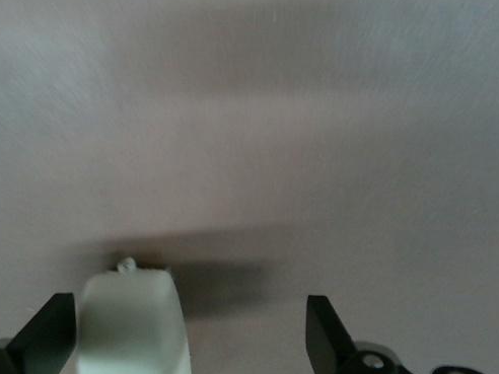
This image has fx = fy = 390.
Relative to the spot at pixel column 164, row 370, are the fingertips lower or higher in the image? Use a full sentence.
The fingertips are higher in the image.
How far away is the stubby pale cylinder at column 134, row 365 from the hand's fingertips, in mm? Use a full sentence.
The straight-line distance between the gripper tips and the stubby pale cylinder at column 134, row 365 is 34 mm.
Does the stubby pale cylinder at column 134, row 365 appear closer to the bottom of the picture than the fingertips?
Yes.
